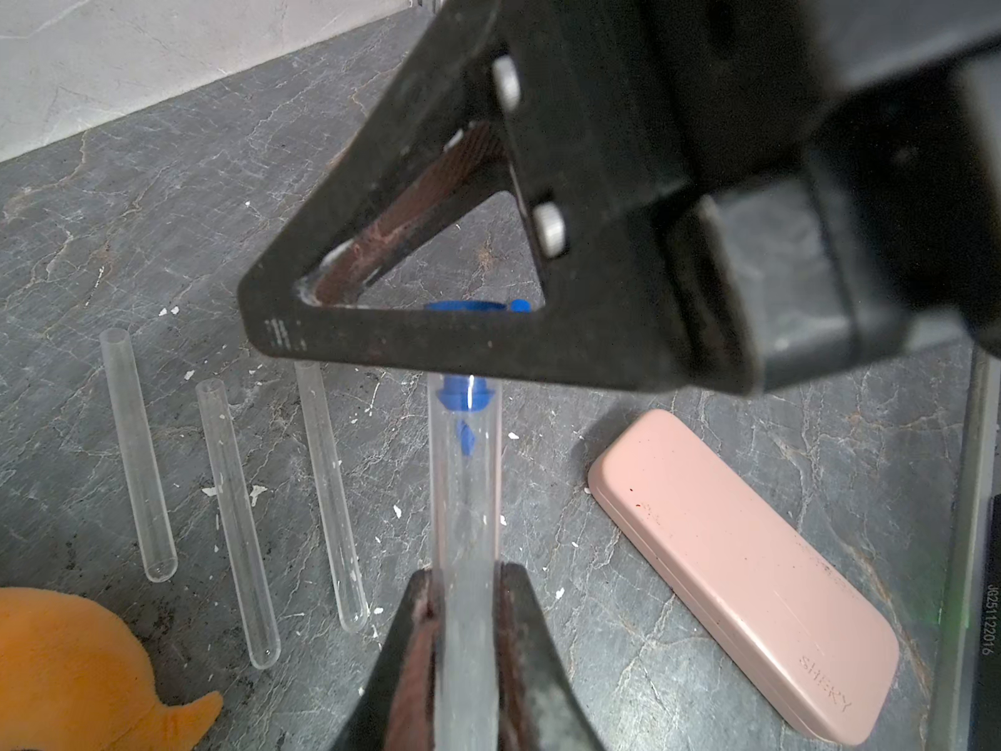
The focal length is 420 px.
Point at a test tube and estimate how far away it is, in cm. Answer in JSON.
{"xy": [250, 580], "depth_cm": 21.7}
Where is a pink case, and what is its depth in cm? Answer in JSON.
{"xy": [796, 627], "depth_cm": 21.4}
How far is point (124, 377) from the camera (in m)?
0.26
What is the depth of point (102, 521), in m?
0.23
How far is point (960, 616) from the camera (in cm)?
25.4
